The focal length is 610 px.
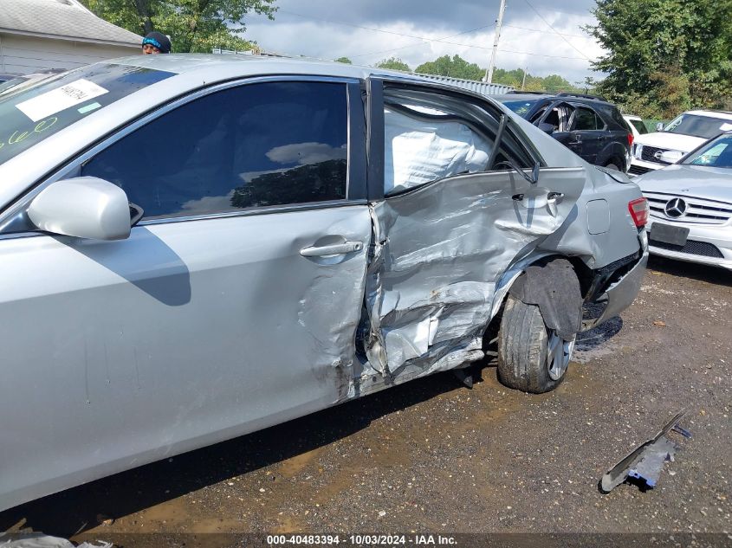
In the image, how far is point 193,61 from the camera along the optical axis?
98.6 inches

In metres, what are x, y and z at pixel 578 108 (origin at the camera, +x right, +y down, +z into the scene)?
(3.76, -2.93, 10.78)

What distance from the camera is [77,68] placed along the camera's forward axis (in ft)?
8.91

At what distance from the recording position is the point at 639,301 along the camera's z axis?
580cm

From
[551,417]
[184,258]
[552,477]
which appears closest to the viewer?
[184,258]

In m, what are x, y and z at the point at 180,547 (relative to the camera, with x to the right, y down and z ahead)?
(-0.71, 1.05, 2.34)

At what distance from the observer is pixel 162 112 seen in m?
2.10

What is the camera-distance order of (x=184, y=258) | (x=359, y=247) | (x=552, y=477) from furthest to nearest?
1. (x=552, y=477)
2. (x=359, y=247)
3. (x=184, y=258)

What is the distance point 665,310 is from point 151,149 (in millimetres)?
5032

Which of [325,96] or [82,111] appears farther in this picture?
[325,96]

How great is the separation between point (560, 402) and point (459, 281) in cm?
125

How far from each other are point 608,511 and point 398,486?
962 millimetres

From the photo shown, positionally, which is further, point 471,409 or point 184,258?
point 471,409

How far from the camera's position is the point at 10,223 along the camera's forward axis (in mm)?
1780

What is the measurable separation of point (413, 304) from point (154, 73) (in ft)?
4.80

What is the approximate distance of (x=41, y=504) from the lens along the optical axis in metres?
2.46

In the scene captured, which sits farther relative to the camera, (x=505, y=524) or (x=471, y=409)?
(x=471, y=409)

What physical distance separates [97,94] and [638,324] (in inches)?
181

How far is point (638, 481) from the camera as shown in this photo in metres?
2.99

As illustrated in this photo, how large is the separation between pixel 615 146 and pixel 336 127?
10.4 m

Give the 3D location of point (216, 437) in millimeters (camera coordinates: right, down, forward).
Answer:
(-562, 614, 2281)

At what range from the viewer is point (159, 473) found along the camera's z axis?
276 centimetres

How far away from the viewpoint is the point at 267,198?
2318mm
